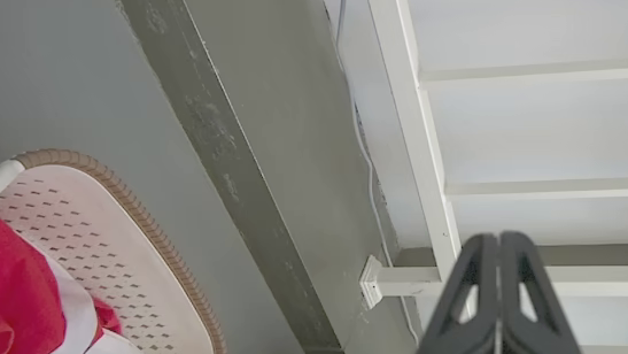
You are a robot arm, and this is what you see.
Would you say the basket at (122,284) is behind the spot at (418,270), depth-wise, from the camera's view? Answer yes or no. no
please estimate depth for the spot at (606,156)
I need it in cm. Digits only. 96.0
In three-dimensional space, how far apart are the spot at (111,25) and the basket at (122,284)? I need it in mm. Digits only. 281
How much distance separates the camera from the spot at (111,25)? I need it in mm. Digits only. 664
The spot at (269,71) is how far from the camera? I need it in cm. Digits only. 78.7
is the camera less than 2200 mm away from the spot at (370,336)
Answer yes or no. yes
